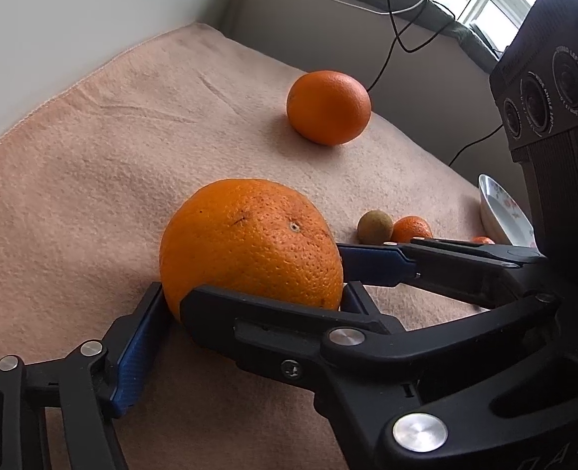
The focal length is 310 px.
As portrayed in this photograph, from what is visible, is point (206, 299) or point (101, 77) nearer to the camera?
point (206, 299)

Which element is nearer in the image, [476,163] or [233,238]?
[233,238]

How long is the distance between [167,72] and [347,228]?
0.607 feet

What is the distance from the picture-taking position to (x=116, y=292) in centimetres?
10.6

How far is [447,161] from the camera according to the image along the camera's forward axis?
0.543 meters

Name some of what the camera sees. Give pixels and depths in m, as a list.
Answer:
- white patterned dish [501,209]: 0.383 m

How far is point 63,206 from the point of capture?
0.365ft

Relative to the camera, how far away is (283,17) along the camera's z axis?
39.9 cm

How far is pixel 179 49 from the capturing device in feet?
0.789

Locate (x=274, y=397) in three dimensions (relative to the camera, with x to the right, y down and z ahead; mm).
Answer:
(-4, 66, 113)

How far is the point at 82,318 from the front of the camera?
0.093 meters

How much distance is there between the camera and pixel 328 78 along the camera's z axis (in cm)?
21.8

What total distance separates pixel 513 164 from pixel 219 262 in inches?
27.23

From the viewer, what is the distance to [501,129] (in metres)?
0.475

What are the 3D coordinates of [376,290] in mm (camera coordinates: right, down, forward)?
(52, 34, 178)

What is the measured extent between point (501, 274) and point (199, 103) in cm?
21.5

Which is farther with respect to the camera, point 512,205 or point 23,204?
point 512,205

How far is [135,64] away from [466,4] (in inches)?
53.32
